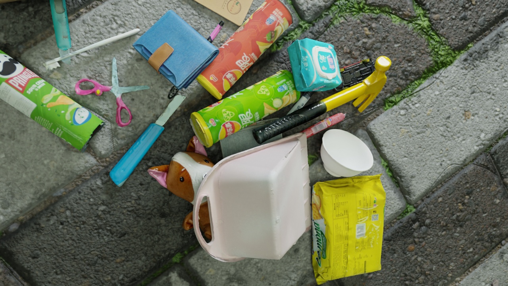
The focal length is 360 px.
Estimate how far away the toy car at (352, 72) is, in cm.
78.6
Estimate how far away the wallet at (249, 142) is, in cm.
75.4
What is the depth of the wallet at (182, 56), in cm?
67.0
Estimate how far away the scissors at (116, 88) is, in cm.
69.1
